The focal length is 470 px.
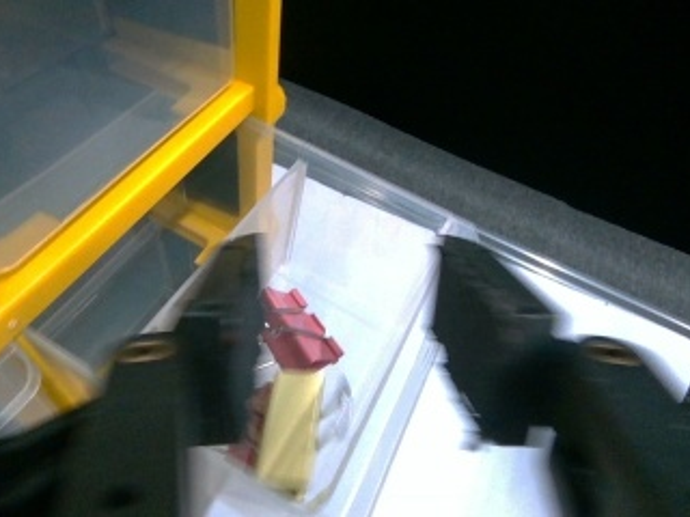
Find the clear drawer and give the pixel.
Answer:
(389,356)

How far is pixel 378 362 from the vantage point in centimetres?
35.5

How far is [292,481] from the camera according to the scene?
162mm

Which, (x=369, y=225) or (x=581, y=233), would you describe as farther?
(x=581, y=233)

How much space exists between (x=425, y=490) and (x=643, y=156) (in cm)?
107.9

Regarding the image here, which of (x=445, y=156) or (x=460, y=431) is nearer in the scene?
(x=460, y=431)

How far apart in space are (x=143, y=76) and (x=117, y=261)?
0.122 meters

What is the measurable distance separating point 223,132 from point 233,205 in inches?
2.69

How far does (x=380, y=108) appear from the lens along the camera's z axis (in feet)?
4.277

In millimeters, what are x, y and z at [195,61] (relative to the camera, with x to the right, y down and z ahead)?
(-51, -67, 154)

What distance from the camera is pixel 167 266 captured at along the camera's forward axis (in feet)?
0.863

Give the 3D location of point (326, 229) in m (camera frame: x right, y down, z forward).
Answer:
(-0.017, -0.026, 0.423)

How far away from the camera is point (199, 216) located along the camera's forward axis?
25.4cm

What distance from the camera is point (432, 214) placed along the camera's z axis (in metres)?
0.185

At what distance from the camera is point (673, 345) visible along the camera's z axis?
16.24 inches

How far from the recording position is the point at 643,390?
67 mm

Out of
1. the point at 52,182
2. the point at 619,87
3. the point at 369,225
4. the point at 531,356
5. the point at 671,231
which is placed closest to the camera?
the point at 531,356

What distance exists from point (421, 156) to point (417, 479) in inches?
43.42
